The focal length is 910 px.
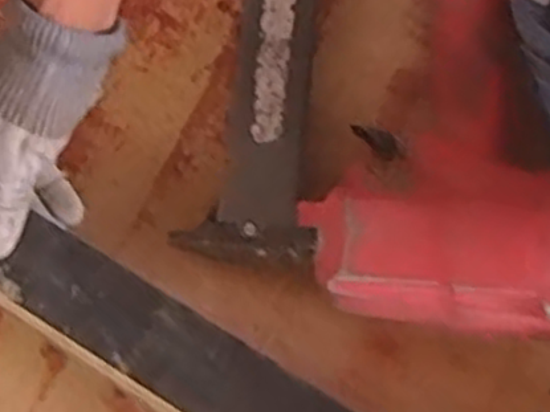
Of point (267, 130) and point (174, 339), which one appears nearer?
point (174, 339)

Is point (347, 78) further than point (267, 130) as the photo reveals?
Yes

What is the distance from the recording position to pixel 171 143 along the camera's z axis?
1.889ft

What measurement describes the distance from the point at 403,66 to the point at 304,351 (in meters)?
0.193

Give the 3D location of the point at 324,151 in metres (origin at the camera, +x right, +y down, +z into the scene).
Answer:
(0.031, -0.034, 0.569)

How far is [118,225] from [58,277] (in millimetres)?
75

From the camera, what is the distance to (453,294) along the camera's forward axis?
482 millimetres

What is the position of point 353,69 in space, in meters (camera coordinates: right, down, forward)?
(0.051, -0.090, 0.593)

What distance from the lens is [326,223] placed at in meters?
0.497

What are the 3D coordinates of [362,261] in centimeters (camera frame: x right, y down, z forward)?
(4.6, 2.9, 48.6)

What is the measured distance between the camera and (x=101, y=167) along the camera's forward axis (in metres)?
0.570

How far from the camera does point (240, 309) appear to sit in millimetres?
539

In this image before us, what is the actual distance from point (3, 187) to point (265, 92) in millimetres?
163

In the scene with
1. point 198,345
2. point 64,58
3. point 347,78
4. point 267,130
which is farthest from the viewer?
point 347,78

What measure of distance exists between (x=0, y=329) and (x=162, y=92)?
0.581 feet

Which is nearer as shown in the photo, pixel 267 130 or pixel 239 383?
pixel 239 383

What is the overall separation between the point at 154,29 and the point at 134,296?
20.0 centimetres

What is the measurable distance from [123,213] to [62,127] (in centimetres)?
11.6

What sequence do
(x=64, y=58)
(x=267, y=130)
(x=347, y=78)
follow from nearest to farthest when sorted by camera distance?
1. (x=64, y=58)
2. (x=267, y=130)
3. (x=347, y=78)

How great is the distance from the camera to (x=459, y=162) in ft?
1.659

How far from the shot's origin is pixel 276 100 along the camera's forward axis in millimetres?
535

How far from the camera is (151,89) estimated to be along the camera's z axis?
0.587 metres

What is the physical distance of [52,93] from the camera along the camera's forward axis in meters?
0.438
